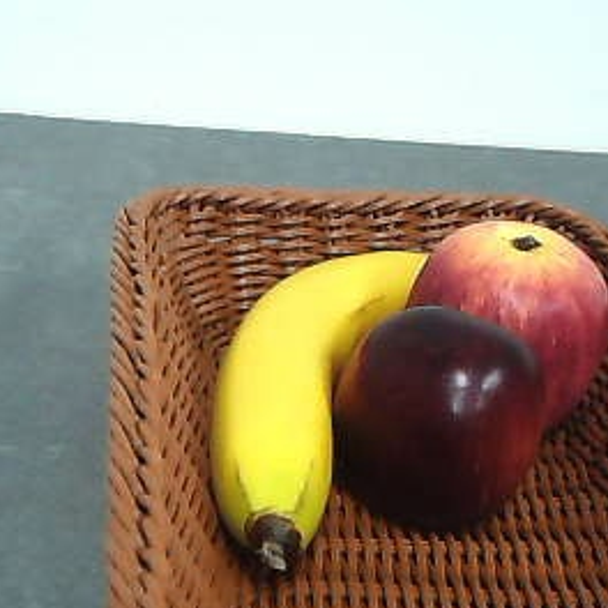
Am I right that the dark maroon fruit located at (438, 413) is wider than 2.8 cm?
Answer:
yes
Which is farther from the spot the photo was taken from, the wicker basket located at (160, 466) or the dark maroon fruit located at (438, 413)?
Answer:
dark maroon fruit
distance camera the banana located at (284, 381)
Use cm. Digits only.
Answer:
31.9
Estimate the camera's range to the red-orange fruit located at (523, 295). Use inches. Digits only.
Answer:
13.3
